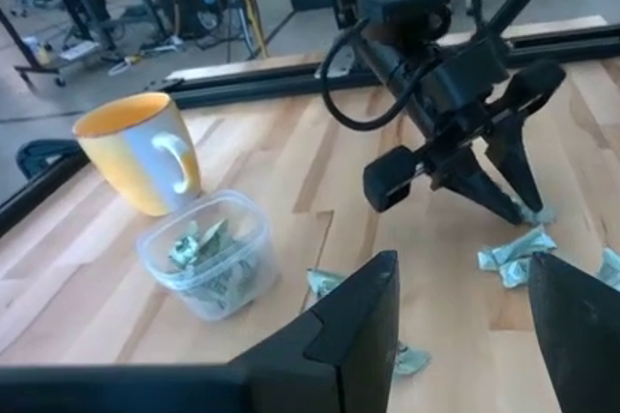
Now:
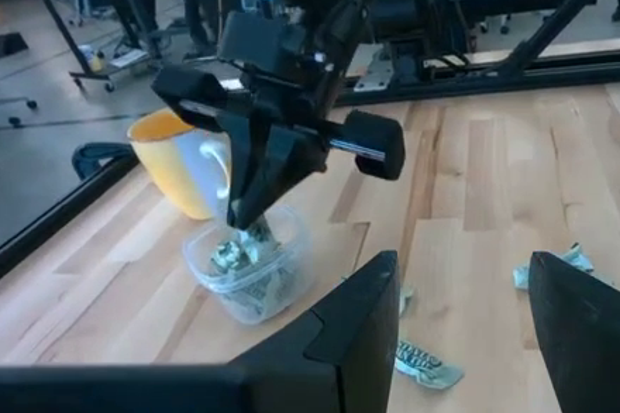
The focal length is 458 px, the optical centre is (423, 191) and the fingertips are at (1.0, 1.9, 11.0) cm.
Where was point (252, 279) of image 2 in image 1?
[213, 274]
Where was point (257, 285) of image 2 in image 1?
[218, 279]
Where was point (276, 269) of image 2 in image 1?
[238, 263]
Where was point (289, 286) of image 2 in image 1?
[252, 280]
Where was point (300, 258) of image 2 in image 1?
[263, 250]
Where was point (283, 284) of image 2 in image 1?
[246, 277]
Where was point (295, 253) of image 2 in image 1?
[256, 245]
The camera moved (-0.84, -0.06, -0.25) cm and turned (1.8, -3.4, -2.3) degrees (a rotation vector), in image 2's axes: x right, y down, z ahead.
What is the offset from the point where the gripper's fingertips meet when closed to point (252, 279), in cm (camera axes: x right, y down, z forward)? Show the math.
In image 1: (213, 274)
Lens distortion: small, but the parallax is too slight for a reliable depth
Depth by eye ≈ 31.1 cm
Right of the camera = (x − centre x) × depth / focal length = (252 − 423) × 31.1 / 458 = -11.6 cm
Down from the camera = (y − centre y) × depth / focal length = (279 − 191) × 31.1 / 458 = 6.0 cm
From the fingertips = (right, down, depth) − fingertips = (-11.6, 6.0, 31.1) − (1.0, 1.9, 11.0) = (-12.6, 4.1, 20.1) cm
Is that point where the fingertips would close? no
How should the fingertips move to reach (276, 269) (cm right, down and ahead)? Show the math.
In image 1: (238, 263)
Lens distortion: small, but the parallax is too slight for a reliable depth
Depth by eye ≈ 32.2 cm
Right of the camera = (x − centre x) × depth / focal length = (276 − 423) × 32.2 / 458 = -10.3 cm
Down from the camera = (y − centre y) × depth / focal length = (269 − 191) × 32.2 / 458 = 5.5 cm
From the fingertips = (right, down, depth) − fingertips = (-10.3, 5.5, 32.2) − (1.0, 1.9, 11.0) = (-11.3, 3.6, 21.2) cm
Is that point where the fingertips would close? no
